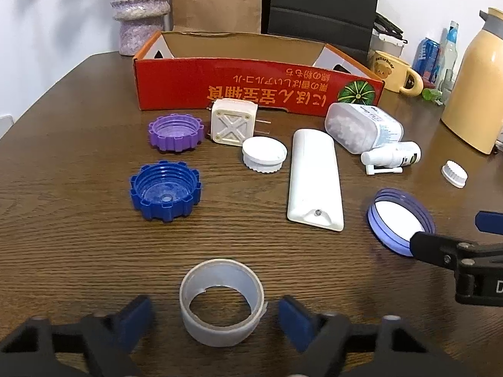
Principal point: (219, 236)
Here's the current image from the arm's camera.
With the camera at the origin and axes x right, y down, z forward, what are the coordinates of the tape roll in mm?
-1, 25, 163

